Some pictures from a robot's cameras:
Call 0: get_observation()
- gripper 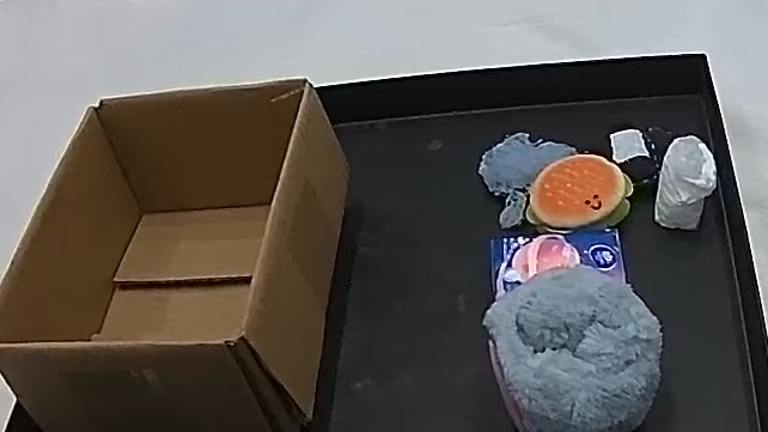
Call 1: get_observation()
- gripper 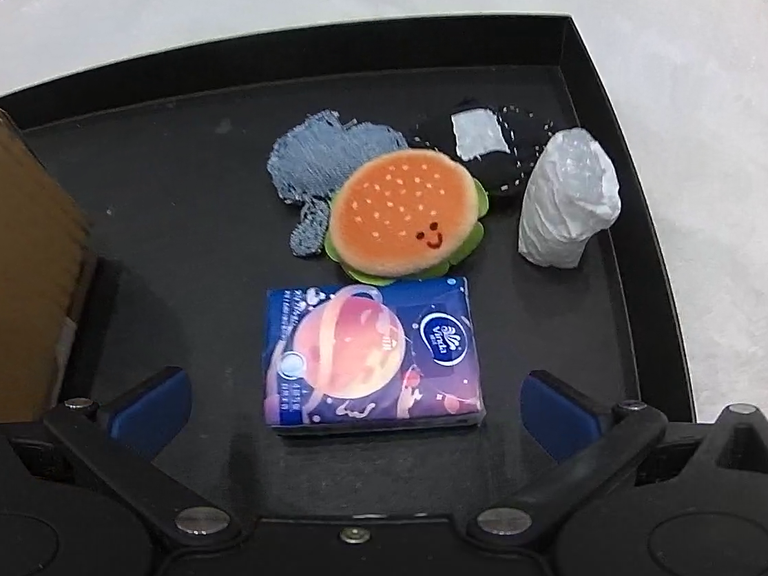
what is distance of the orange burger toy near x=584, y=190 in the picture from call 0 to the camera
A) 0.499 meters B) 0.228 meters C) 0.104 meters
A) 0.499 meters
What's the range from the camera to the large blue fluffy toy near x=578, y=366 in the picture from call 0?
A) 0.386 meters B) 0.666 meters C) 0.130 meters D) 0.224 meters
A) 0.386 meters
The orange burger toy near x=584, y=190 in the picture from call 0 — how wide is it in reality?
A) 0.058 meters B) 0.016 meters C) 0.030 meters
A) 0.058 meters
